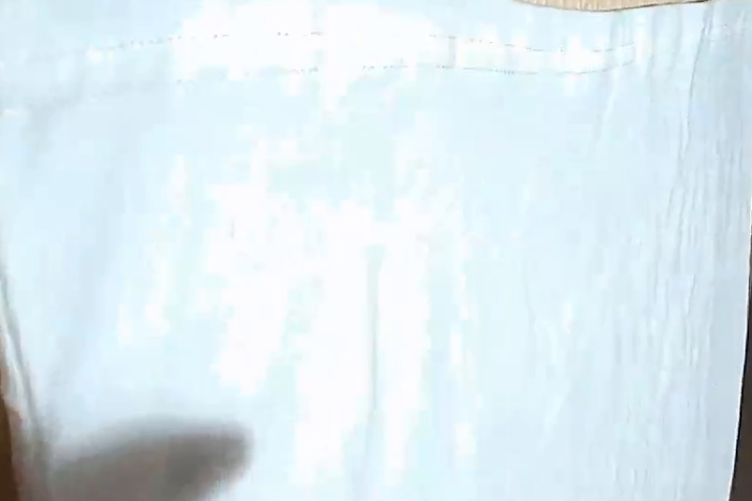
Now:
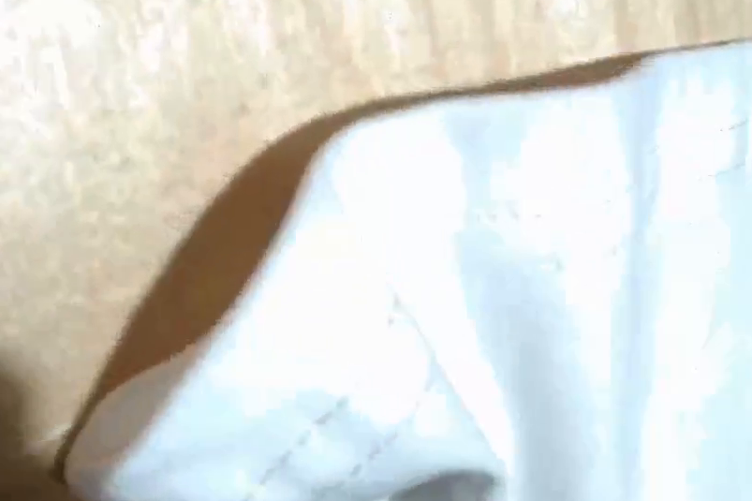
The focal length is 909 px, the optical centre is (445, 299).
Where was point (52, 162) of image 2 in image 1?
out of view
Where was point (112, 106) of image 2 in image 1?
out of view
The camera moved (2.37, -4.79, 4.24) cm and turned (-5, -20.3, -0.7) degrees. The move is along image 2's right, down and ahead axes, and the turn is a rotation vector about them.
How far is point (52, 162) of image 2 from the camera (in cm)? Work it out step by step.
In image 1: out of view, so can't triangulate
Depth by eye ≈ 7.9 cm
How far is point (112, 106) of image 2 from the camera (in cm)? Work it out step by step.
In image 1: out of view, so can't triangulate
Depth by eye ≈ 8.2 cm
